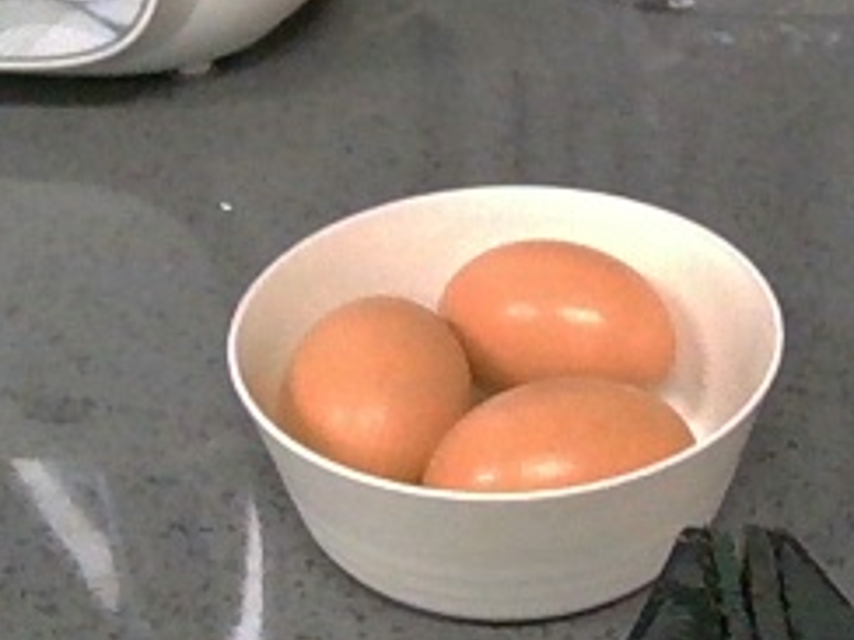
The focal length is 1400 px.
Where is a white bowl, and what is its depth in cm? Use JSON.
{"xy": [565, 550], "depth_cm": 26.8}
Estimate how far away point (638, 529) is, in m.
0.273
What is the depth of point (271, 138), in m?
0.490
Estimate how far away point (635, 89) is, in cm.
53.0
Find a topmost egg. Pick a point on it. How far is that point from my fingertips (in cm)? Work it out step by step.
Where the fingertips would meet: pixel (697, 568), depth ≈ 10.0 cm
Topmost egg: pixel (540, 306), depth ≈ 32.2 cm
Ahead = object depth − fingertip depth = 32.2 − 10.0 = 22.2 cm
Right of the fingertips ≈ -1.9 cm
Down from the fingertips ≈ -1.1 cm
Total distance = √(ahead² + right² + down²) = √(22.2² + (-1.9)² + (-1.1)²) = 22.3 cm
